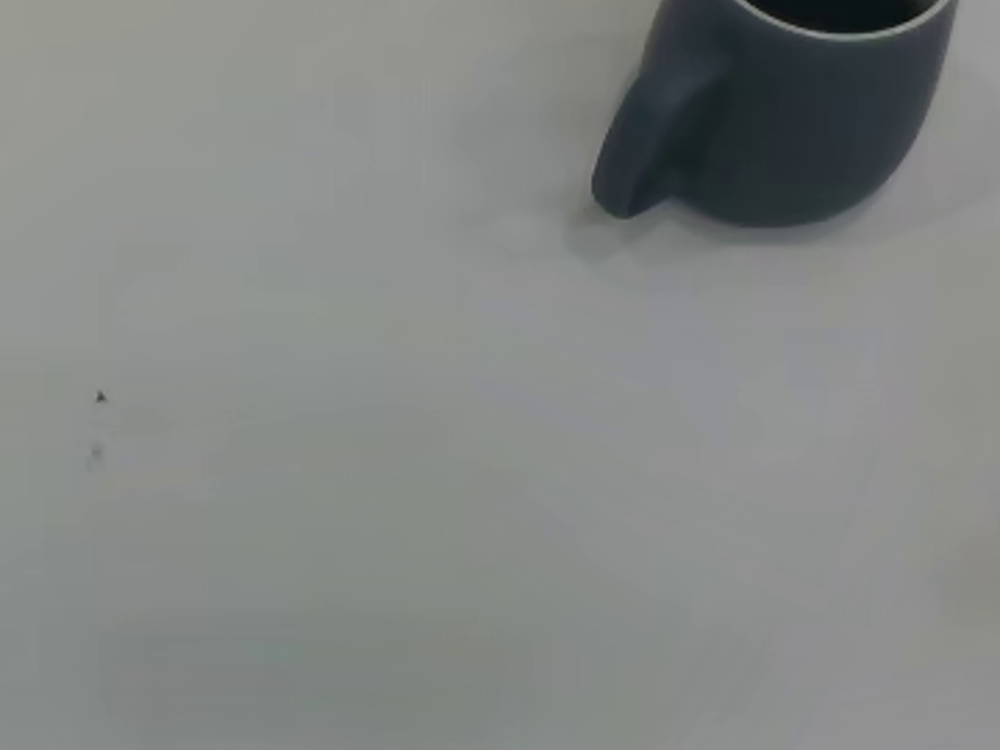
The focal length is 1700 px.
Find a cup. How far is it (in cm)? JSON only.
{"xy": [795, 70], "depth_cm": 51.3}
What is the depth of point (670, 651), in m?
0.514
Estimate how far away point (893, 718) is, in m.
0.504
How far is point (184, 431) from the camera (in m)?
0.550
